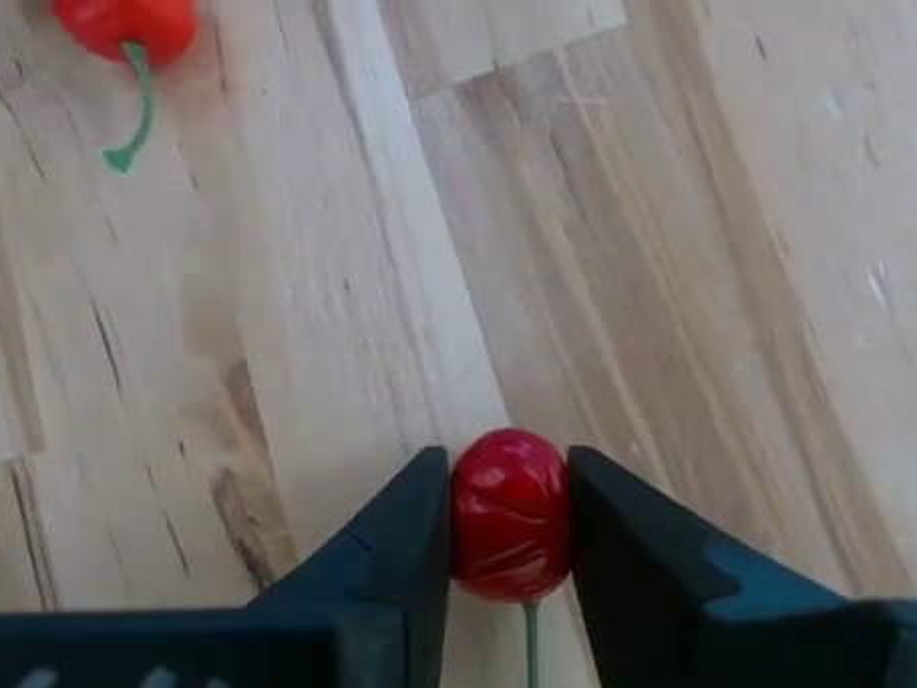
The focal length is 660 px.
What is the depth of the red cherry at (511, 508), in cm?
9.5
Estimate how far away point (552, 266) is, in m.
0.116
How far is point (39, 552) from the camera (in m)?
0.122
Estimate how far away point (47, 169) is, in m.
0.133
